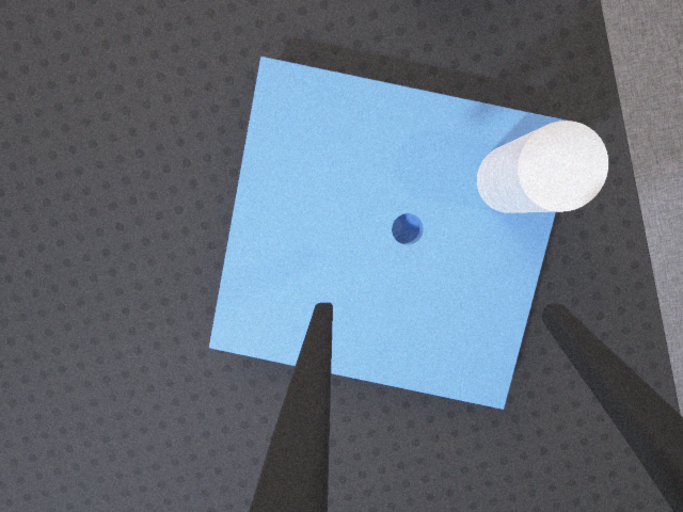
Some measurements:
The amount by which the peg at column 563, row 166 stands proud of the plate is 54 millimeters.
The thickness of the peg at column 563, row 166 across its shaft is 39 millimeters.
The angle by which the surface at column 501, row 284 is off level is 0 degrees.
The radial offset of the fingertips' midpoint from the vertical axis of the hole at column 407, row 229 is 25 millimeters.
